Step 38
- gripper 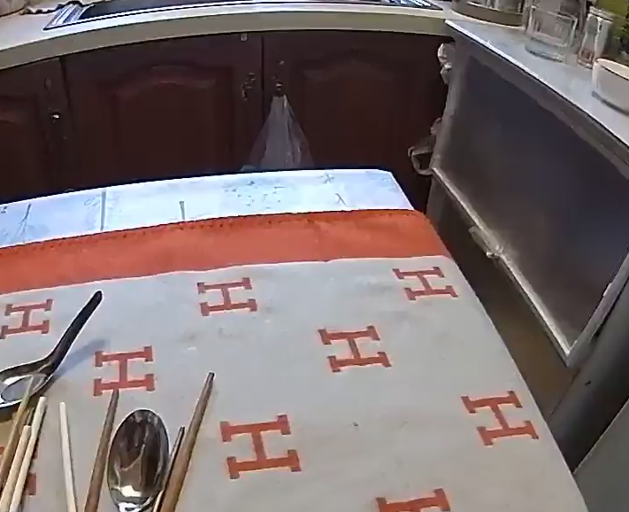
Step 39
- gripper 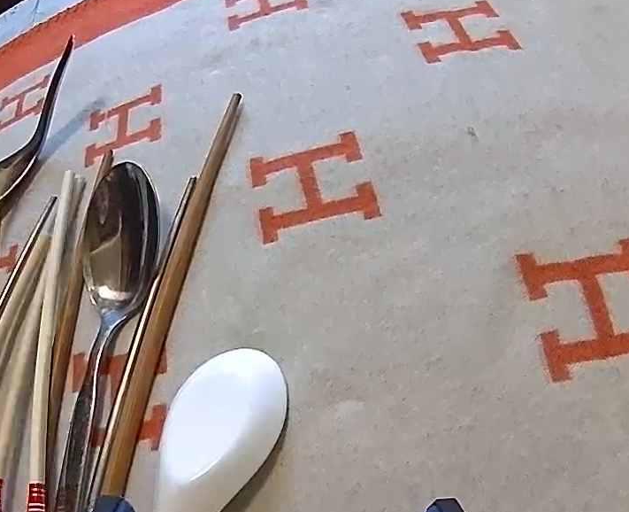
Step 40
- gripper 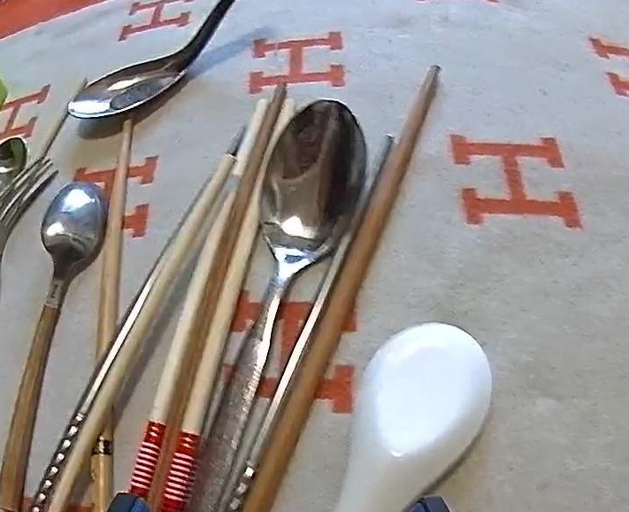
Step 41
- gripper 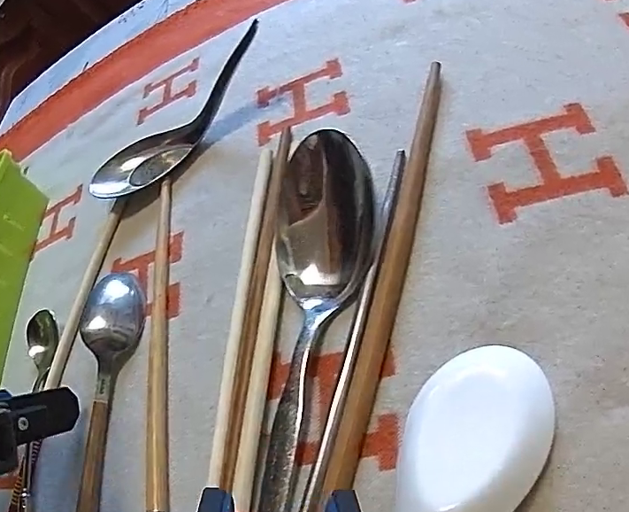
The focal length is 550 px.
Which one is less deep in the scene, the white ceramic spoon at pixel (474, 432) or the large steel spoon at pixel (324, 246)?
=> white ceramic spoon
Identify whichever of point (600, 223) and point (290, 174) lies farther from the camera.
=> point (290, 174)
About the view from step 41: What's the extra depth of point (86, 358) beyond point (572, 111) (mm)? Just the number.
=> 56
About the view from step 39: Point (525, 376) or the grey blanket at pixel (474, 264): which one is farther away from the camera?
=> grey blanket at pixel (474, 264)
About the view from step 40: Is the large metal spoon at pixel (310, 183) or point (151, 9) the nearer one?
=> large metal spoon at pixel (310, 183)
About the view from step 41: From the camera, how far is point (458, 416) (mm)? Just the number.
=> 131
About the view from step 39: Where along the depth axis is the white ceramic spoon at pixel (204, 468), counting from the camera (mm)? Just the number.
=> 149
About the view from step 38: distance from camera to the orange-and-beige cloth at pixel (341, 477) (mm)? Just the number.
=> 322
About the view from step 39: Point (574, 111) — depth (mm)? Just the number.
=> 203
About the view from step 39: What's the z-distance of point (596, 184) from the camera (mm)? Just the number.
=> 184
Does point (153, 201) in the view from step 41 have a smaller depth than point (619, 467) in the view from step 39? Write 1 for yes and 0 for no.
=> 0
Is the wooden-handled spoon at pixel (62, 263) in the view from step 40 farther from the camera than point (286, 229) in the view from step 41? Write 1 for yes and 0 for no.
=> 1
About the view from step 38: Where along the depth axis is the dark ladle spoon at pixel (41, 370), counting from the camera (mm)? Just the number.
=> 362
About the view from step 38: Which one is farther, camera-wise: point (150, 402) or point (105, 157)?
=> point (105, 157)
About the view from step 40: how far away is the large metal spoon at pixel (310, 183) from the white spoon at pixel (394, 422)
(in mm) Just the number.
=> 91
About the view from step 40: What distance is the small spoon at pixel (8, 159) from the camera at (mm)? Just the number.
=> 258
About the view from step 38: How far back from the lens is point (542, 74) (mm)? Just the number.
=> 755
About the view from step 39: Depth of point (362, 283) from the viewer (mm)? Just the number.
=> 188
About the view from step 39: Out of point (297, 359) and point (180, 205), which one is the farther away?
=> point (180, 205)
